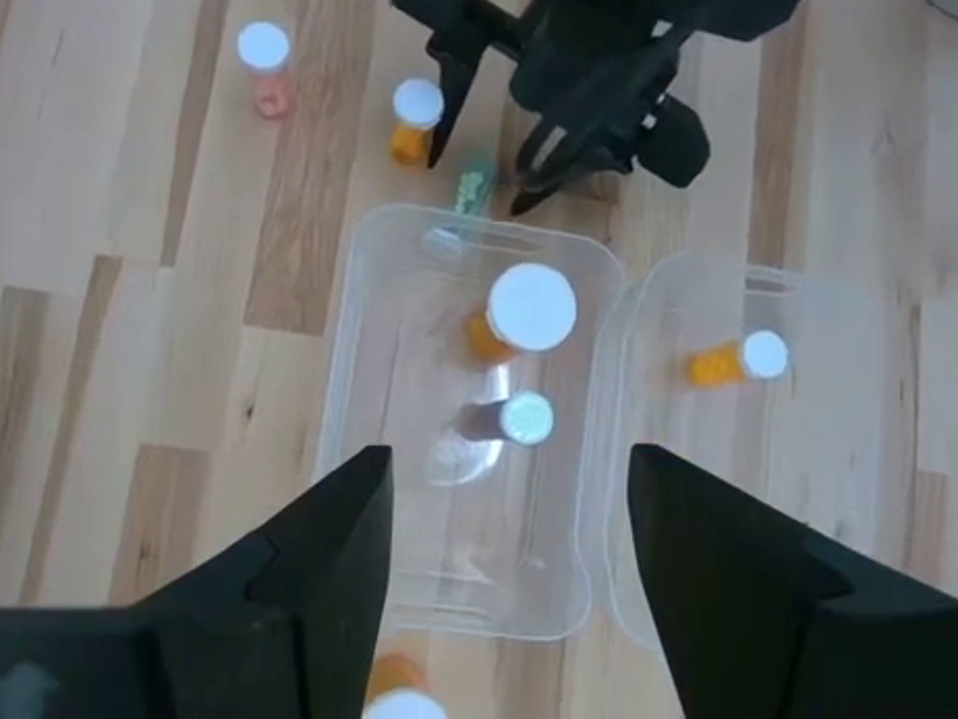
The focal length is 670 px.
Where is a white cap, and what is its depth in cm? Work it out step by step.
Position in the image: (533, 301)
Edge pixels: (488, 307), (575, 307)
Size in pixels = 575 - 488 = 87 px
Real size ≈ 4.5 cm
Distance from the camera = focal length · real size / size in pixels = 670 · 4.5 / 87 = 34.7 cm
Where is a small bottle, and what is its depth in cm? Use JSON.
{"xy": [262, 44], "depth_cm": 34.3}
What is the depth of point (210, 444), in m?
0.373
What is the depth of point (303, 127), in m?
0.405
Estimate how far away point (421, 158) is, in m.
0.404
